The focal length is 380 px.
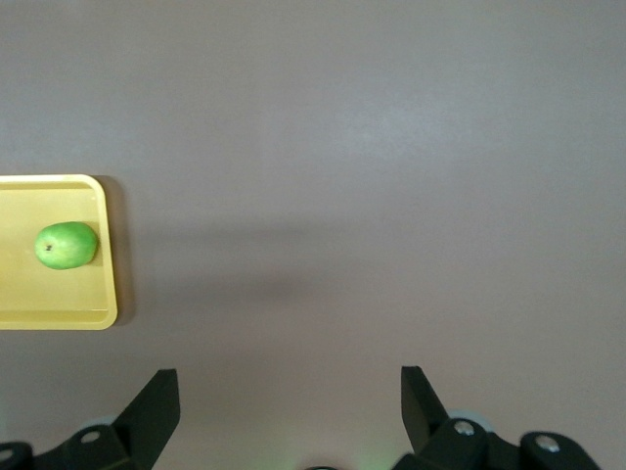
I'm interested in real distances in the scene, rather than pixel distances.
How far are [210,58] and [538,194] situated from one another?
0.555 m

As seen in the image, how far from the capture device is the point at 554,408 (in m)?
0.654

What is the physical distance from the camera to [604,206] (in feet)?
1.932

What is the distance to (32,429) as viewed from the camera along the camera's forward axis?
0.723m

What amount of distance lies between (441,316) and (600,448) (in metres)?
0.375

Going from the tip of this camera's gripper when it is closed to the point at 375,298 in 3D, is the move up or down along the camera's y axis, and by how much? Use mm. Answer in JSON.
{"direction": "down", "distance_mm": 44}

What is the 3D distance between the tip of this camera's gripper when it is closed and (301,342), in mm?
510

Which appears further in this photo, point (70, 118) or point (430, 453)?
point (70, 118)

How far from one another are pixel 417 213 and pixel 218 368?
1.440 feet

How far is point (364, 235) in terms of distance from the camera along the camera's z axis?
0.620m

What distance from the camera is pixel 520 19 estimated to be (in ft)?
1.802

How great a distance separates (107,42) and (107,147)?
161mm

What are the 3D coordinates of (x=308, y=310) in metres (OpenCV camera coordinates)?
(-0.011, 0.127, 0.648)

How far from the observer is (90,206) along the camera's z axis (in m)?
0.633

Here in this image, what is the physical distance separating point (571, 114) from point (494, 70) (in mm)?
136

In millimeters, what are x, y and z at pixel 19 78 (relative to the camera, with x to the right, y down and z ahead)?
(-479, -255, 607)

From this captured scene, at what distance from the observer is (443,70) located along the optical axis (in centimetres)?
56.8

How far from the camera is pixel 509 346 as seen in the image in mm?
638

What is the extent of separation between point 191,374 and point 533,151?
686 mm

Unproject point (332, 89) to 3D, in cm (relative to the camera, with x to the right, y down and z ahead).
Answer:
(2.6, -22.7, 58.3)

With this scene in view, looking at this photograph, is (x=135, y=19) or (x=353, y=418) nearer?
(x=135, y=19)

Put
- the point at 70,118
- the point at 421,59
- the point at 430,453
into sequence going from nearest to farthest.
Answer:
the point at 430,453 → the point at 421,59 → the point at 70,118

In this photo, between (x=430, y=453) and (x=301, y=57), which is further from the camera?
(x=301, y=57)

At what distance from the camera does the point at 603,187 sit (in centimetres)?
58.4

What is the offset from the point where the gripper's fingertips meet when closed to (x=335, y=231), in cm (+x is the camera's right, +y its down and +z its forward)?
(4.3, -6.8, 45.7)

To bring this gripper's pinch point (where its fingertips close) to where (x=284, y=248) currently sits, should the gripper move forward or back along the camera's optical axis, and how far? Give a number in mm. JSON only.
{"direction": "forward", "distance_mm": 467}

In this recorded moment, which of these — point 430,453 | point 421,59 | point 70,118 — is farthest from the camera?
point 70,118
